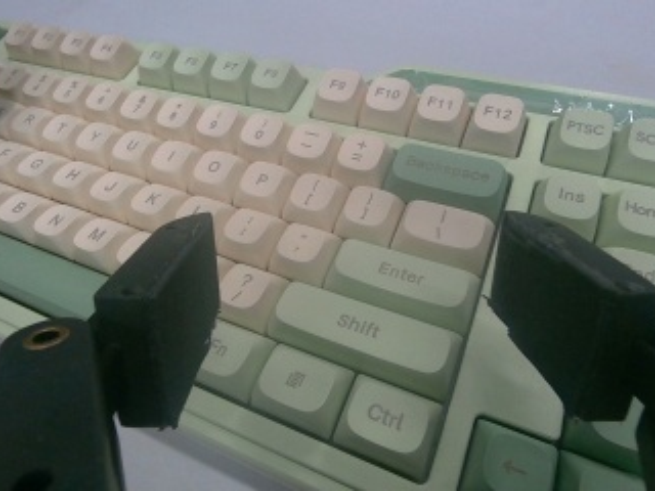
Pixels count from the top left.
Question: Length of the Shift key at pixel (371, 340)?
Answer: 4.9 centimeters

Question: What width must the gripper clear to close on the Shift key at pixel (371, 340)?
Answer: 1.7 centimeters

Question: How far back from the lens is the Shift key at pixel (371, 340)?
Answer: 11.4 centimeters

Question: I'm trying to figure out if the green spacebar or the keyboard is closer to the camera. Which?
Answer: the keyboard

